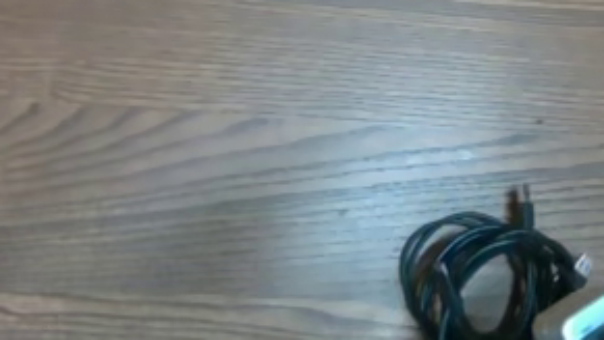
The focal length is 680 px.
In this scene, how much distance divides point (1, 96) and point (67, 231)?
98mm

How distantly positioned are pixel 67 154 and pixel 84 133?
0.055 ft

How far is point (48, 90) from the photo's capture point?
1.520 feet

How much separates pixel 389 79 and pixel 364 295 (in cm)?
14.8

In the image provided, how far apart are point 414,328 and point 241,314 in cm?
11.3

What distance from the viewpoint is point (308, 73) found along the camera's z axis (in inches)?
18.32

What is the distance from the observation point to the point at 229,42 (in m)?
0.47

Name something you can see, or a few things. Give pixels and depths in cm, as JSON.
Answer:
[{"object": "coil", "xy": [478, 289], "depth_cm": 44.7}]

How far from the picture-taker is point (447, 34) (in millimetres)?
469

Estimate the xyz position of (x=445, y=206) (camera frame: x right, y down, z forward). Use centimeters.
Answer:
(9.9, 2.5, 45.4)

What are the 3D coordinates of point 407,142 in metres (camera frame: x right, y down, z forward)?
(0.074, -0.019, 0.460)

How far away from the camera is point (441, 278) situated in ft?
1.46

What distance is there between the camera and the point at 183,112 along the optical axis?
18.18 inches

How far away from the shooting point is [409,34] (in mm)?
469

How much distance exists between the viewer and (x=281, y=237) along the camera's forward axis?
0.45 metres
